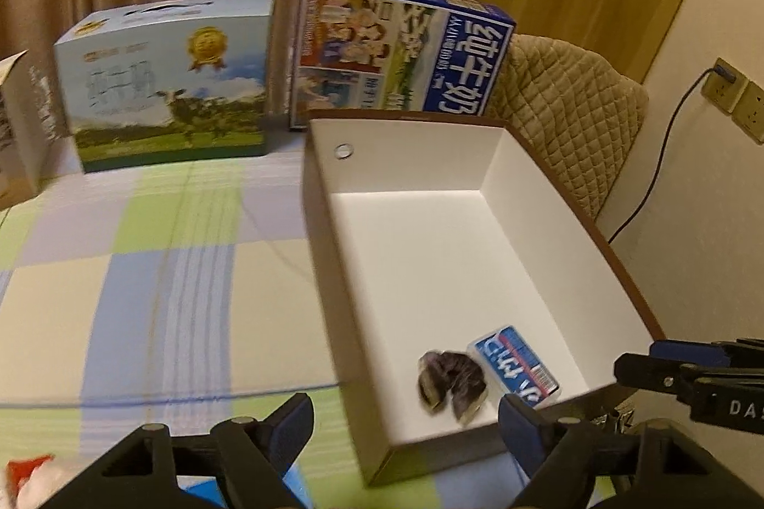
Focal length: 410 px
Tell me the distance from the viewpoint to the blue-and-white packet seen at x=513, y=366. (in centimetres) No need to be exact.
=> 35 cm
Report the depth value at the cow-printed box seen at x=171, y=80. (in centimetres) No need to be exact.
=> 37 cm
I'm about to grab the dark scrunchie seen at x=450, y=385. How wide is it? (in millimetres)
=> 59 mm
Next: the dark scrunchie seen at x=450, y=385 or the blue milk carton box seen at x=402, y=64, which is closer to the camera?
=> The dark scrunchie
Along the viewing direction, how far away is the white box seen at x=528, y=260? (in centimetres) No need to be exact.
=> 47 cm
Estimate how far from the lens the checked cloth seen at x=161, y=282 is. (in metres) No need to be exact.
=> 0.35 m
